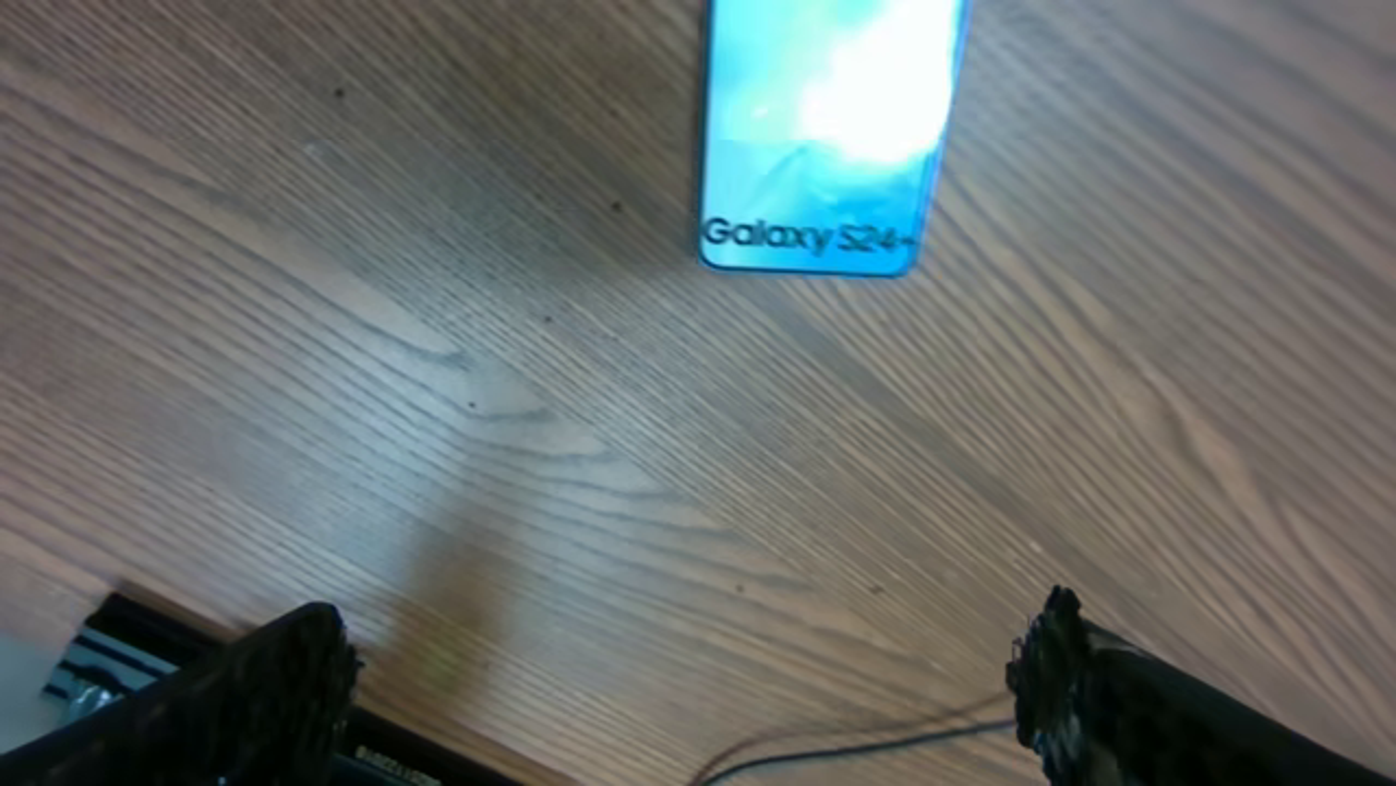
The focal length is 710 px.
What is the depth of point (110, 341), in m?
0.262
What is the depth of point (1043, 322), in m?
0.260
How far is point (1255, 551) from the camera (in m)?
0.312
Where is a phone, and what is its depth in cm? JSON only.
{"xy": [832, 68], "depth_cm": 21.1}
